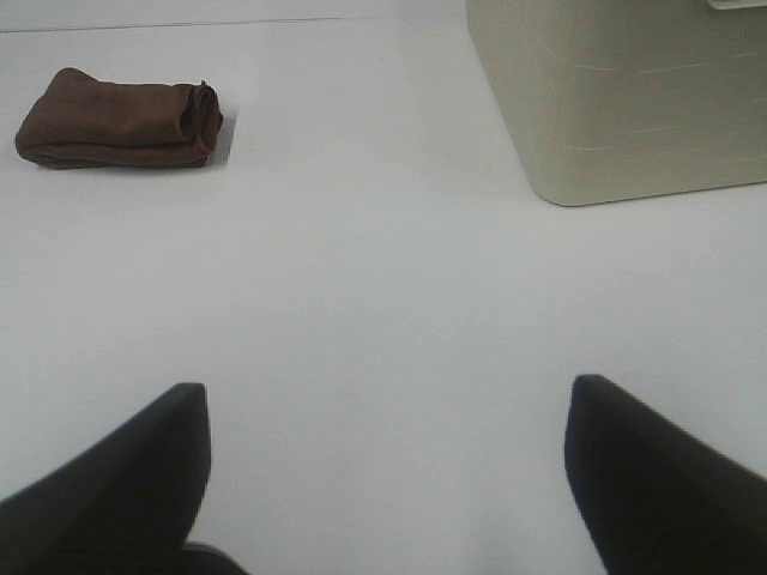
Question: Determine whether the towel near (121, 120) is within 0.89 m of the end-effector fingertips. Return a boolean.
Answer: True

